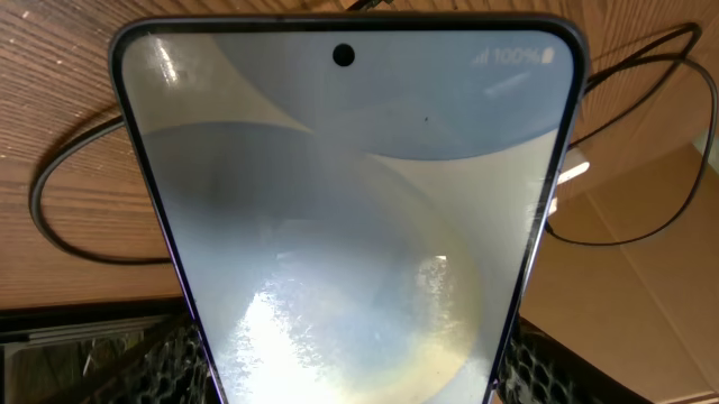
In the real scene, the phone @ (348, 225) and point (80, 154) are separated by 17.5cm, point to point.
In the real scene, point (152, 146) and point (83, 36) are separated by 10.4cm, point to point.
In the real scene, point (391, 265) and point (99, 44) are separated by 13.8cm, point to point.
